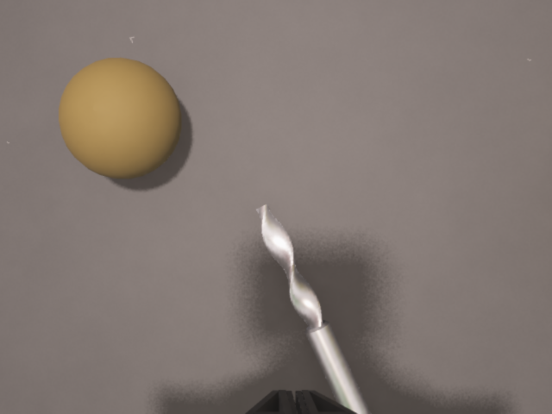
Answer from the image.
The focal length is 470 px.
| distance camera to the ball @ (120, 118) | 13.7 cm |
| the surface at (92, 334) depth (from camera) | 17.8 cm |
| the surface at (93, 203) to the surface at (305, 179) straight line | 8.1 cm |
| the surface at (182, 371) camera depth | 17.6 cm |
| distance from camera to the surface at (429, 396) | 17.1 cm |
